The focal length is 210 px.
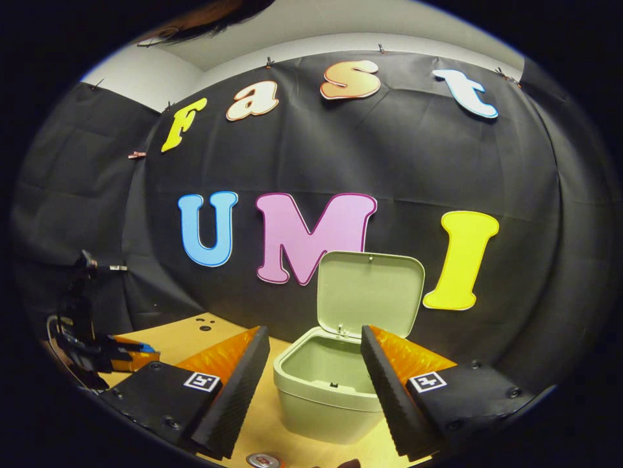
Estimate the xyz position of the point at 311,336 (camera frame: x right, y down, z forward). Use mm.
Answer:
(-2, 221, 356)

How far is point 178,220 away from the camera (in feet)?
2.392

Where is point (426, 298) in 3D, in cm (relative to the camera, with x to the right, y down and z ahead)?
(29.4, 18.4, 45.1)

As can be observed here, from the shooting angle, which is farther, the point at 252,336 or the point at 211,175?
the point at 211,175

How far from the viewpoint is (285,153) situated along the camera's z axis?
56.5 centimetres

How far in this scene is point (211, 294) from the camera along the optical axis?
2.490 ft

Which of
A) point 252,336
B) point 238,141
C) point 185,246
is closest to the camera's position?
point 252,336

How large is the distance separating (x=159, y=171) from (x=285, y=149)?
0.710 metres

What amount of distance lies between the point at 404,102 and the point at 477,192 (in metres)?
0.335

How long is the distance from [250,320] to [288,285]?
29.9 cm

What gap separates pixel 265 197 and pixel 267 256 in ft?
0.644

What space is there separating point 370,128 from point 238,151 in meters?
0.432

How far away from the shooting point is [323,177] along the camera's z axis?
0.530 meters

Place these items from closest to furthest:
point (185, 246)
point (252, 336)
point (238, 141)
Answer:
point (252, 336), point (238, 141), point (185, 246)

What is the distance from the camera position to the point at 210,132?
0.661 metres

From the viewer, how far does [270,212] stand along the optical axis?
0.593 m

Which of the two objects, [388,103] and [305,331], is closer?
[388,103]

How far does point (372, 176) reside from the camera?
0.484m

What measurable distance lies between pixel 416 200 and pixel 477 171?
19.8cm

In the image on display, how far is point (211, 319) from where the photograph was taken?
0.821 m

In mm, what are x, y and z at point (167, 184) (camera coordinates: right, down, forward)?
(-656, -263, 757)

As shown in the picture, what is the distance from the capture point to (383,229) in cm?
48.3

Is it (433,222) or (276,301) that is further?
(276,301)
